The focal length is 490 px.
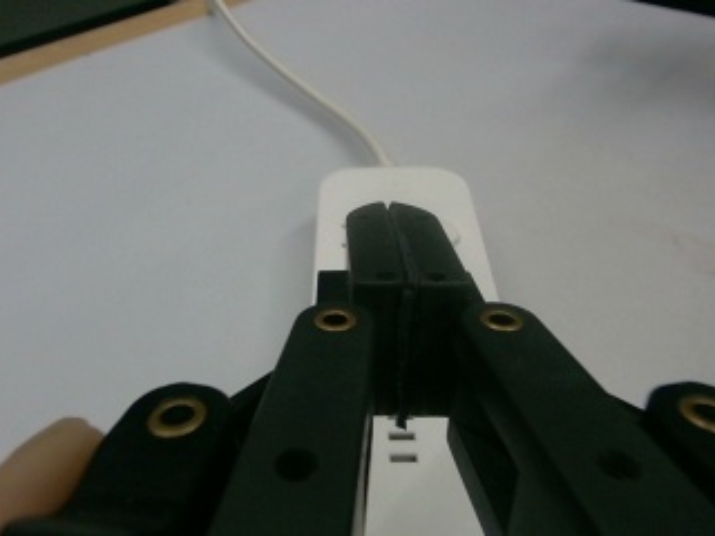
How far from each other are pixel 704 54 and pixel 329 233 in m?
0.352

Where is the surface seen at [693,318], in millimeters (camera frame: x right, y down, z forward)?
(140, 21, 201)

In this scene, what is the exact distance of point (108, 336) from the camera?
201 mm

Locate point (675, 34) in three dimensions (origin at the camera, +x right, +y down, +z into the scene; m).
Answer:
(0.257, -0.189, 0.392)

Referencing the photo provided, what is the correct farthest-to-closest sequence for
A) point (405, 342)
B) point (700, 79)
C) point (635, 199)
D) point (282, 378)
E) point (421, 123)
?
point (700, 79)
point (421, 123)
point (635, 199)
point (405, 342)
point (282, 378)

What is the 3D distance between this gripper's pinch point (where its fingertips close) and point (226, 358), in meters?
0.107

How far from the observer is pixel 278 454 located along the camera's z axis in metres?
0.054

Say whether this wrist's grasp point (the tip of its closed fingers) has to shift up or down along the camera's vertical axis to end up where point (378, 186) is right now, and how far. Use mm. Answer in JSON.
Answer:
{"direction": "up", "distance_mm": 39}

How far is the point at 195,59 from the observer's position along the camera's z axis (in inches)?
14.85

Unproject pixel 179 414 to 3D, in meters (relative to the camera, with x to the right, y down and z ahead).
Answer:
(-0.024, 0.019, 0.064)

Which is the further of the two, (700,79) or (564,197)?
(700,79)

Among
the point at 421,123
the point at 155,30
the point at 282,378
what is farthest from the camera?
the point at 155,30

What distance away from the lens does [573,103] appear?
323mm

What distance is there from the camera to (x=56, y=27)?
1574 mm

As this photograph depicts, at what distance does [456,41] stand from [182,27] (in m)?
0.237

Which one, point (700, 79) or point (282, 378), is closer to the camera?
point (282, 378)

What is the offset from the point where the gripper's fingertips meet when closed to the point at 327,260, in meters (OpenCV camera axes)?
(-0.021, -0.005, 0.076)

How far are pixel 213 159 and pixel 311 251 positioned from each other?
0.100m

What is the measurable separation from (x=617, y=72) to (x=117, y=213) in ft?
1.148

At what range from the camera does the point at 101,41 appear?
1.395 ft

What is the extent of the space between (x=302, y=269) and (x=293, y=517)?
0.589 ft

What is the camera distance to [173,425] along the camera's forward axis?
6.2 centimetres

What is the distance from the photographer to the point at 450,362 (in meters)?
0.088

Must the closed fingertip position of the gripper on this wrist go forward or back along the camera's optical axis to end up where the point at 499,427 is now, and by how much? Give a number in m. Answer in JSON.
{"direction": "back", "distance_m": 0.047}

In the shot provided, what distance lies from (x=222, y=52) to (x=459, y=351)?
1.244ft

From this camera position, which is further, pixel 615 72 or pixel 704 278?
pixel 615 72

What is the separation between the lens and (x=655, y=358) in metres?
0.189
